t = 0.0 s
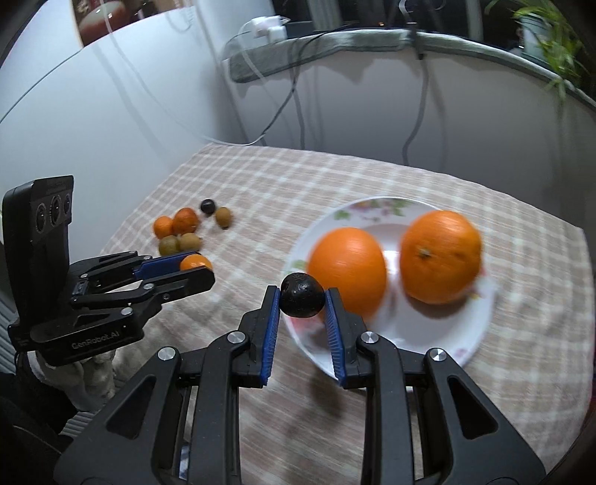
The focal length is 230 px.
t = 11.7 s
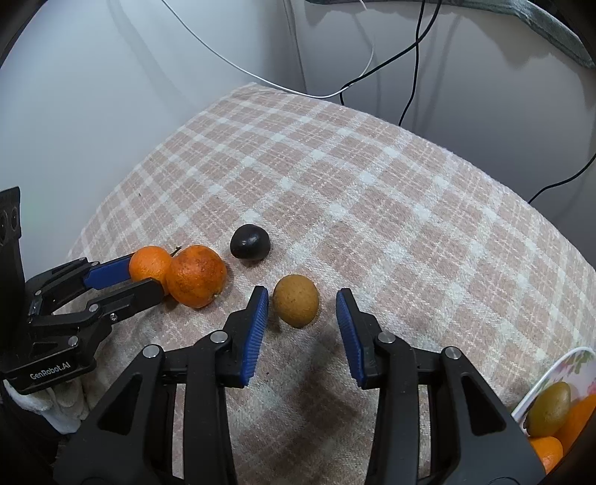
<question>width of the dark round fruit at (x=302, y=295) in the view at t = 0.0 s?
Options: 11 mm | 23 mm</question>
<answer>23 mm</answer>
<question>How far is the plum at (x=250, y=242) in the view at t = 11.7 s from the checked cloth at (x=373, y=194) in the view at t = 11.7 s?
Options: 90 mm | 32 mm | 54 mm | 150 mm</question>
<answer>90 mm</answer>
